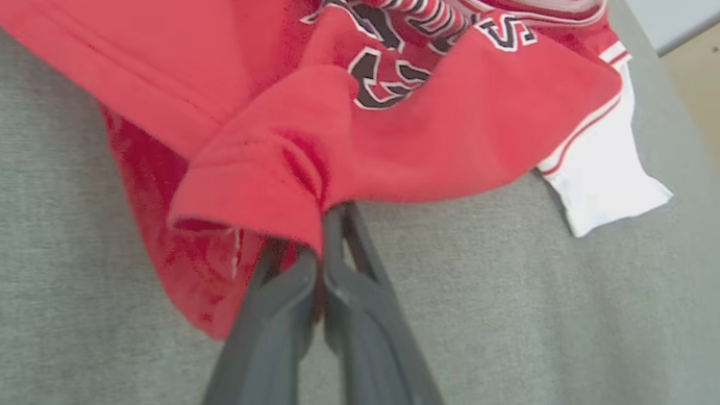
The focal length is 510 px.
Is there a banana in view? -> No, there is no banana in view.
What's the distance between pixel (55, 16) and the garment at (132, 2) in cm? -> ~2.9 cm.
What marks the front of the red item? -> It has dark lettering outlined in white.
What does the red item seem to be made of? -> It seems to be made of soft fabric.
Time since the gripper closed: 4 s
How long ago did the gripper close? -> 4 seconds ago
